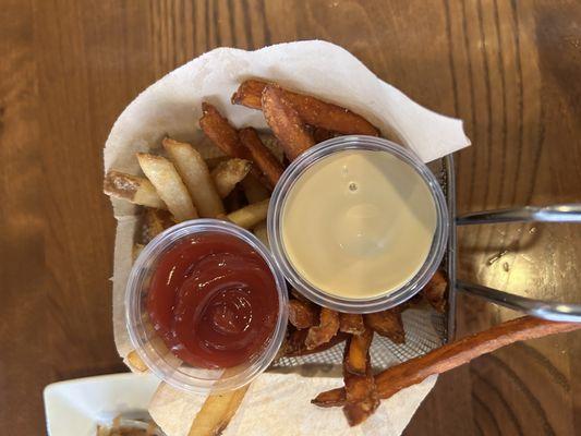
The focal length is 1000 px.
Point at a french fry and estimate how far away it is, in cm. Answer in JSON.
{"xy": [309, 110], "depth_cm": 39.6}
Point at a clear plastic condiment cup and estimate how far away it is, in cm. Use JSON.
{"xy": [341, 300], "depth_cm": 39.4}
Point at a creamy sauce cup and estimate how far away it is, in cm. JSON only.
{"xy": [358, 223], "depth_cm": 39.4}
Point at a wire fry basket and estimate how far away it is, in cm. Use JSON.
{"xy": [413, 318], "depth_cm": 43.2}
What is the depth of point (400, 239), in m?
0.394
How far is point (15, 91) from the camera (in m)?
0.461
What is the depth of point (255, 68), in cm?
39.8
